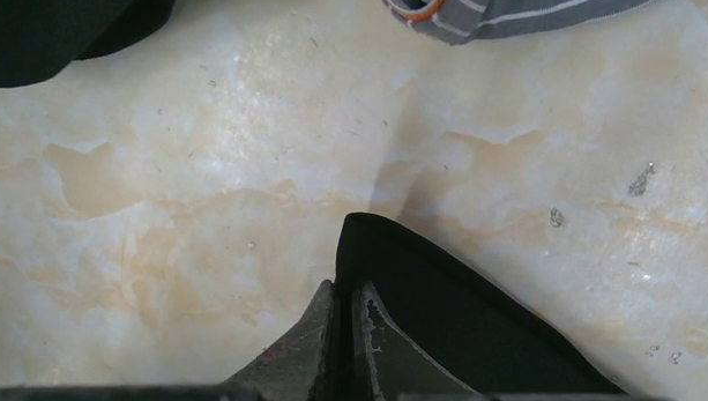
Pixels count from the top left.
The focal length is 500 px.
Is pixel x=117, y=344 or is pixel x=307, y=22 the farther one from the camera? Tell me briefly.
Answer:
Pixel x=117, y=344.
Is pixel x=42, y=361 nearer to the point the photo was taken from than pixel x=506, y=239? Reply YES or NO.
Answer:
NO
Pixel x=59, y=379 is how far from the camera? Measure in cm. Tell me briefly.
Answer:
Close to 22.0 cm.
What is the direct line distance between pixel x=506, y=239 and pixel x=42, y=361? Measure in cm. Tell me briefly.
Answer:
About 20.6 cm apart.
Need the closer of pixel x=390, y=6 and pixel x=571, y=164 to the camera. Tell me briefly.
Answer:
Looks like pixel x=390, y=6.
